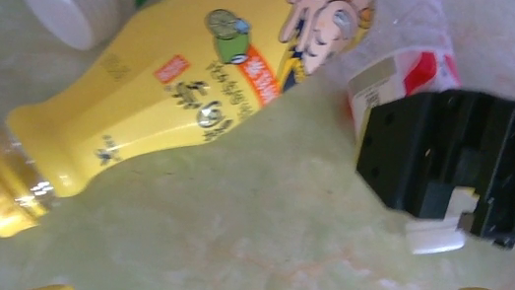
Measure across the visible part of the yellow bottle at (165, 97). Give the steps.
True span ≈ 6.1 cm
Edges: (129, 20), (188, 145)
Span in pixels = √((188 - 129)² + (145 - 20)²) = 138 px
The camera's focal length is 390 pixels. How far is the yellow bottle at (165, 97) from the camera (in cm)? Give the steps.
Distance = focal length × true span / span in pixels = 390 × 6.1 / 138 = 17.2 cm
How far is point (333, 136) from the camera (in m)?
0.263
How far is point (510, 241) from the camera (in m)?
0.175
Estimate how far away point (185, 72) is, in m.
0.156
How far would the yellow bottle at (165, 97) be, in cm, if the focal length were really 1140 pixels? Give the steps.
Distance = focal length × true span / span in pixels = 1140 × 6.1 / 138 = 50.4 cm
